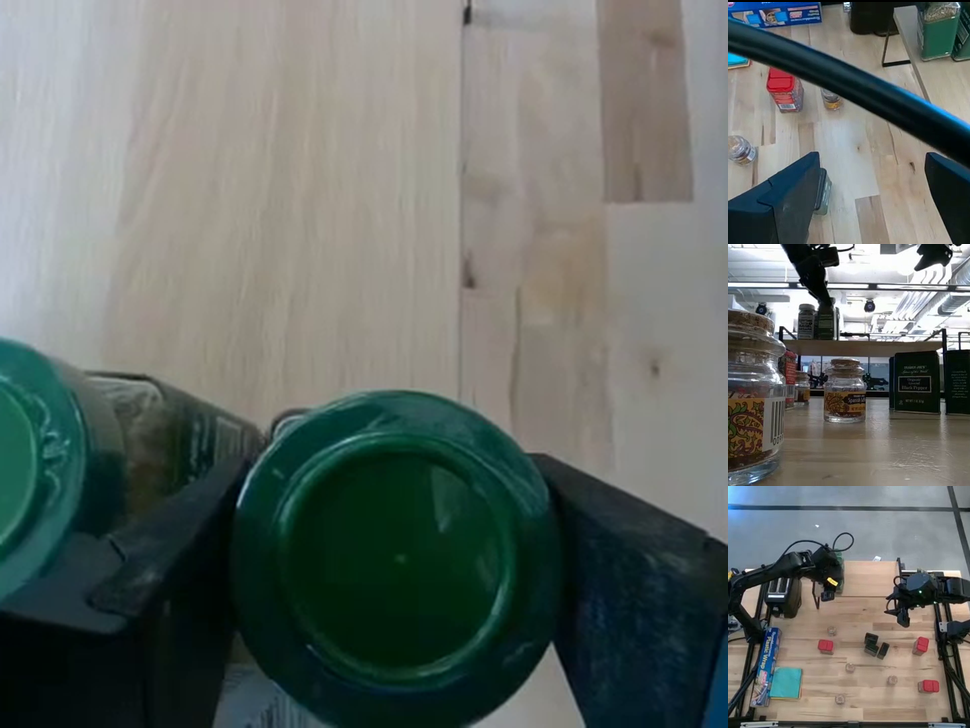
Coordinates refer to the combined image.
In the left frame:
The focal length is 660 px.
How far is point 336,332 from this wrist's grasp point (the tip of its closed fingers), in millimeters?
101

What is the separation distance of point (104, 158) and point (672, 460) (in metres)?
0.284

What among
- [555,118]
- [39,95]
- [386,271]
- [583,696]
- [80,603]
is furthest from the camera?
[555,118]

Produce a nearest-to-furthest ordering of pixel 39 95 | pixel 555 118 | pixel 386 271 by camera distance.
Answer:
pixel 386 271 < pixel 39 95 < pixel 555 118

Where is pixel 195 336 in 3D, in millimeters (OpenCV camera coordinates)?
(-56, -9, 212)

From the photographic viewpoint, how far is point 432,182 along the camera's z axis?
21.2 cm

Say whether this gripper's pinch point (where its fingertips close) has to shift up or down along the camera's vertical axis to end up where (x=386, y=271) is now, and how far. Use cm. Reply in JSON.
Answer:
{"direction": "up", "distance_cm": 4.9}

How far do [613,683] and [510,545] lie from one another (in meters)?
0.019

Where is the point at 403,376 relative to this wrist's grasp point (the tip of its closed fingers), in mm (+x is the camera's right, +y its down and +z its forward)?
(8, -16, 89)

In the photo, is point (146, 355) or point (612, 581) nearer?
point (612, 581)

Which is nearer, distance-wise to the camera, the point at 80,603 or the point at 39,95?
the point at 80,603

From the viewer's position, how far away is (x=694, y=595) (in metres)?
0.063

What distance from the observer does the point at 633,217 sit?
35.0 cm

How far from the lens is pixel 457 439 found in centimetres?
8.2

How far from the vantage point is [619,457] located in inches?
12.77

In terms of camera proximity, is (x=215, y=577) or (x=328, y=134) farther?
(x=328, y=134)

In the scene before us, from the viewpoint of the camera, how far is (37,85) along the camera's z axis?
248 millimetres

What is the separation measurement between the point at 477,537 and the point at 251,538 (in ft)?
0.094

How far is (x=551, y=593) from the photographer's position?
3.23 inches

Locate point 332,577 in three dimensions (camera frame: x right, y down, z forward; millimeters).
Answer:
(-4, 26, 80)

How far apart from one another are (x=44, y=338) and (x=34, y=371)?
138mm

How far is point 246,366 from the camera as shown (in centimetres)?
20.7

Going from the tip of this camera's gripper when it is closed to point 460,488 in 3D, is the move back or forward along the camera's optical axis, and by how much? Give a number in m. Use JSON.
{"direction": "back", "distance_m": 0.028}

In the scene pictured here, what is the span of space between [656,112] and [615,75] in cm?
3.1

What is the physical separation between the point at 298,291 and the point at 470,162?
0.202m

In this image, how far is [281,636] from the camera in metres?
0.080

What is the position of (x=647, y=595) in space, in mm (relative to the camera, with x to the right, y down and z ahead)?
(30, 24, 70)
